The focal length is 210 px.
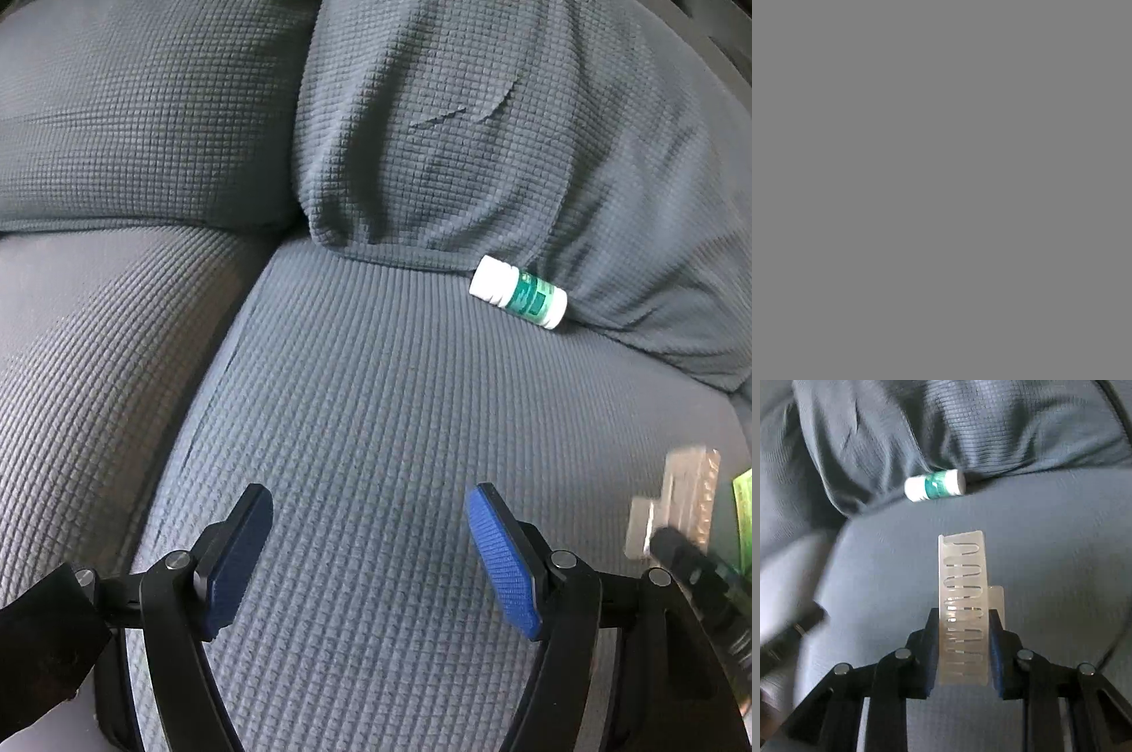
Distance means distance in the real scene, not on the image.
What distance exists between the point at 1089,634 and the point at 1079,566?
0.218 feet

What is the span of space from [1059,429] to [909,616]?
288mm

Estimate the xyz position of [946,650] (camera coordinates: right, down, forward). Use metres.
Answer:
(0.000, 0.043, 0.100)

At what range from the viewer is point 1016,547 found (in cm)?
19.9

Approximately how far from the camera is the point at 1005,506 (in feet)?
0.778

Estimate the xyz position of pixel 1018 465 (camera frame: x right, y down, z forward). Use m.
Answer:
(0.099, -0.141, 0.252)

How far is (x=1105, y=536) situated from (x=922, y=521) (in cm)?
22.6

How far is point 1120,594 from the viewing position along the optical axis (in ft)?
0.436

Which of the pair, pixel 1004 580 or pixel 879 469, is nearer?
pixel 1004 580

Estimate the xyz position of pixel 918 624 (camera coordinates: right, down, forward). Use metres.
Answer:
(-0.026, 0.055, 0.188)

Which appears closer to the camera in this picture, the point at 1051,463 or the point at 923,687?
the point at 923,687

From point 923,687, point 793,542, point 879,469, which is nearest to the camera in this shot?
point 923,687

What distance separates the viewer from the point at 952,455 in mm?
255

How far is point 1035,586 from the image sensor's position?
17.0 centimetres

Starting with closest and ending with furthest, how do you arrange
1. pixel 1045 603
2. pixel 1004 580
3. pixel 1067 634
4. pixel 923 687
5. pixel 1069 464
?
1. pixel 923 687
2. pixel 1067 634
3. pixel 1045 603
4. pixel 1004 580
5. pixel 1069 464

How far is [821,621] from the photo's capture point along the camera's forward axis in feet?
0.481

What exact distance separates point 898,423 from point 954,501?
0.446ft

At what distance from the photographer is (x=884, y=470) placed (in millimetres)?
280

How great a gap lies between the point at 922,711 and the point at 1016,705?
77mm

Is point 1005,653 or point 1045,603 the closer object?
point 1005,653

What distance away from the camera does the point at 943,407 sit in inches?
8.08

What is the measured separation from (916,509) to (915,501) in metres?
0.021

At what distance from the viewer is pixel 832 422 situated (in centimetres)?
21.6
